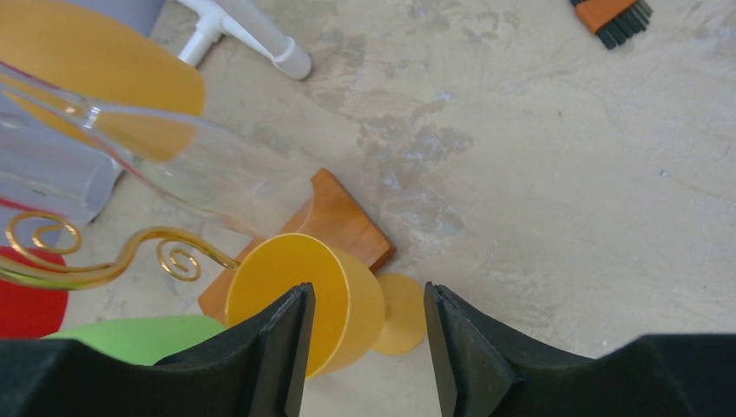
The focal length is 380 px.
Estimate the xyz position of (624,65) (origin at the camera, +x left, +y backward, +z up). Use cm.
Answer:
(-21.6, -32.3, 12.8)

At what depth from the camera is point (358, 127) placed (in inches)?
16.53

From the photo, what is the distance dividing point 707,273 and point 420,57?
318mm

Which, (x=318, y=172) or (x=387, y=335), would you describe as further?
(x=318, y=172)

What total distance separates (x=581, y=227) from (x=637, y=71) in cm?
14.4

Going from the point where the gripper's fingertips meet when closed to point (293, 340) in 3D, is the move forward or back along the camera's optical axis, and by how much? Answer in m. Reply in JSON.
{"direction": "back", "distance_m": 0.043}

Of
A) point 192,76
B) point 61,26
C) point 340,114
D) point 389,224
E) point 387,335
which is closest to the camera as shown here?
point 61,26

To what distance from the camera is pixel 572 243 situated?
0.307 metres

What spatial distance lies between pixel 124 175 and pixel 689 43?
702 millimetres

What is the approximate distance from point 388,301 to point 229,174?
0.198m

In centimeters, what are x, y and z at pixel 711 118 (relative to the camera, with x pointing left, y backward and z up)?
(-26.1, -28.9, 7.4)

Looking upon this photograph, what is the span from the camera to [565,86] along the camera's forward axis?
339mm

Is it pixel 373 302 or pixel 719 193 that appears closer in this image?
pixel 373 302

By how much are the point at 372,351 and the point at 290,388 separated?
10.46 inches

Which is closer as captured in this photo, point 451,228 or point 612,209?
point 612,209

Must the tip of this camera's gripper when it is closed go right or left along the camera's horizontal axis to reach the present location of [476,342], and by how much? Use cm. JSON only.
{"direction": "right", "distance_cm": 2.4}

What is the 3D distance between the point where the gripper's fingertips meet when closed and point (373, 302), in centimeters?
8.4

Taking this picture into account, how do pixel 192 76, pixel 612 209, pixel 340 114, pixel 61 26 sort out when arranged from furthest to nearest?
pixel 340 114
pixel 612 209
pixel 192 76
pixel 61 26

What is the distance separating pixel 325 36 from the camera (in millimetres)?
474

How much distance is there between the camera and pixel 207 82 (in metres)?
0.548

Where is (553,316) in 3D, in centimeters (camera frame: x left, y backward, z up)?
(-14.2, -29.9, -8.2)

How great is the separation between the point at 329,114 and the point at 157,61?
0.728 ft

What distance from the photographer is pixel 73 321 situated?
537 mm

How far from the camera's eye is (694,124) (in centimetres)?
29.2

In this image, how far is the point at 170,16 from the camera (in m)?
0.629

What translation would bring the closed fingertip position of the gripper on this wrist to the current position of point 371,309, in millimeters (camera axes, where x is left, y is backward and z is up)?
(0, -76, -31)

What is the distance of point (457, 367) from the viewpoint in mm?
91
